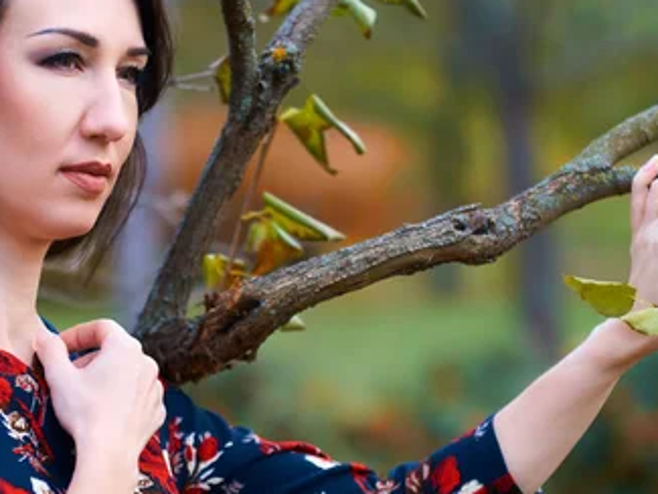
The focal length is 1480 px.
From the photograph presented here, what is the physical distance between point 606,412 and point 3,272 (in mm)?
4952

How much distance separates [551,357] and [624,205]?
16.5 meters

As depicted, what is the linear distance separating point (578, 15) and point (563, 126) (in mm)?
5624

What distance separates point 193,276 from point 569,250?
2127cm

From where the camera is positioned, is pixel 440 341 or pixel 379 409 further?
pixel 440 341

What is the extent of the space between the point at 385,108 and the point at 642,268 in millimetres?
20090

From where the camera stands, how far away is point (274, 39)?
2.14 meters

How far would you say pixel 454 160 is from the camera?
23073 millimetres

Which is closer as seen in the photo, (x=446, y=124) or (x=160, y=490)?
(x=160, y=490)

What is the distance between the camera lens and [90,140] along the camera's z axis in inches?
69.3

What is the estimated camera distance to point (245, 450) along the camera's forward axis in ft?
6.82

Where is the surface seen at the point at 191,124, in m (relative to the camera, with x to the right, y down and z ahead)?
(-2.02, -1.80, 21.73)

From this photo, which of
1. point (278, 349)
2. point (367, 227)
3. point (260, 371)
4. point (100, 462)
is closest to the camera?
point (100, 462)

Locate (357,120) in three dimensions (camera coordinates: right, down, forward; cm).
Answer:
(42, -191, 2243)

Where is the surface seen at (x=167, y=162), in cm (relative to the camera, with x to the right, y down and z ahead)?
(-137, -71, 1251)

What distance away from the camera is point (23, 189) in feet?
5.68

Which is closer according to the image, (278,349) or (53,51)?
(53,51)

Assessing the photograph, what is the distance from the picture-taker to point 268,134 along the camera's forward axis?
2191 millimetres

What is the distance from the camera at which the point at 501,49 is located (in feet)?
41.2

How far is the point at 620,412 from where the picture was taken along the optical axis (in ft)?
21.4

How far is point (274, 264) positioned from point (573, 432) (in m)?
0.52

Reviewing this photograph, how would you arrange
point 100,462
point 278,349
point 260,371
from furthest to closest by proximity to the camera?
point 278,349, point 260,371, point 100,462

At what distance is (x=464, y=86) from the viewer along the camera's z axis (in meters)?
18.4
